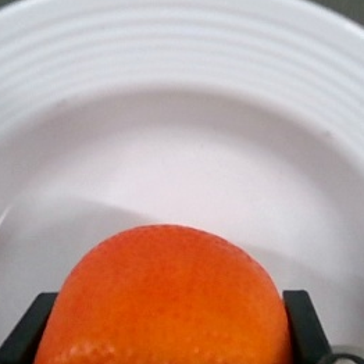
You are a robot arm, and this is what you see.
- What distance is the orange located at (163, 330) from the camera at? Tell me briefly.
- The camera sees the orange located at (163, 330) at a depth of 4.6 in.
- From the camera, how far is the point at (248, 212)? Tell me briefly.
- The depth of the point at (248, 212) is 7.2 in.
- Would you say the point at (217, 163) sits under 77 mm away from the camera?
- no
